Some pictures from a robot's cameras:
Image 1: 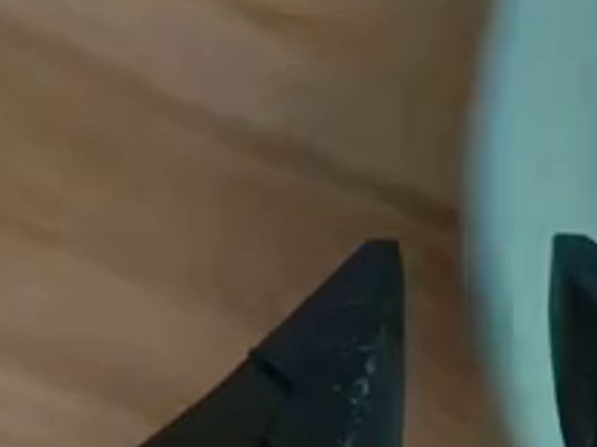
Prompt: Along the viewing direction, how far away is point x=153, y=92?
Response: 12.9cm

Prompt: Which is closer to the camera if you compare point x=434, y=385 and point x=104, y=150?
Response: point x=104, y=150

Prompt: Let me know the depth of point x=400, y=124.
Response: 13.6cm

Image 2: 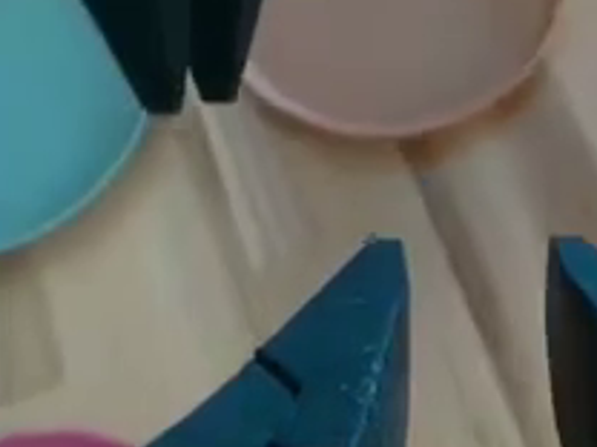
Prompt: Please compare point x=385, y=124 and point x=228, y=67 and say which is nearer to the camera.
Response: point x=228, y=67

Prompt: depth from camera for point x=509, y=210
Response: 44.4cm

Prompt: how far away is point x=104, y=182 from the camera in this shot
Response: 46.3cm

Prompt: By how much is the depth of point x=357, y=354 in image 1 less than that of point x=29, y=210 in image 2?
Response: 39.9cm

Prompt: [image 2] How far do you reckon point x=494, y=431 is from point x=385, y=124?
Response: 15.7cm

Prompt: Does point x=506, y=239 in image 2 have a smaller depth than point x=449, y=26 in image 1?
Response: no

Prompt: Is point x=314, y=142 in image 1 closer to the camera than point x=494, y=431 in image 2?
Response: yes

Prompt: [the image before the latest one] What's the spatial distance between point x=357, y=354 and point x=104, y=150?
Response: 6.8cm

